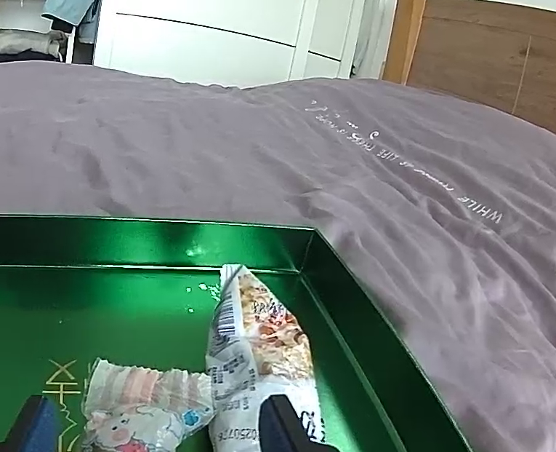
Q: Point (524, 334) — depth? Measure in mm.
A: about 296 mm
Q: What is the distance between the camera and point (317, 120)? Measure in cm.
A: about 81.2 cm
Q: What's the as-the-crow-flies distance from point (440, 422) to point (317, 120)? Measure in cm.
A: about 70.0 cm
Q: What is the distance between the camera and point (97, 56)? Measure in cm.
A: about 127.5 cm
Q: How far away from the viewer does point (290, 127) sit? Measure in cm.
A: about 70.5 cm
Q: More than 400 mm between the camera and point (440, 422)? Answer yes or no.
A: no
